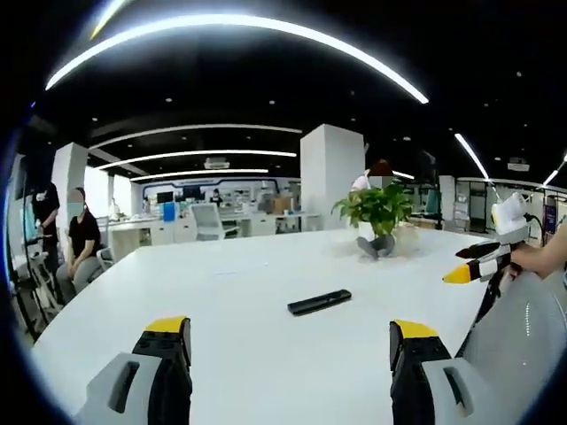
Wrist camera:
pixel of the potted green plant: (378, 211)
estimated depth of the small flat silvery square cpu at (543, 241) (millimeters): Not visible.
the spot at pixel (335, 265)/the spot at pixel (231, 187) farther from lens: spot at pixel (231, 187)
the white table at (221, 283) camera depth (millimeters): 493
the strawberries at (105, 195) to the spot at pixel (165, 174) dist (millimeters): Can't see any strawberries.
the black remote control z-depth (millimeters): 381
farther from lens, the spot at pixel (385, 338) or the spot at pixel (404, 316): spot at pixel (404, 316)
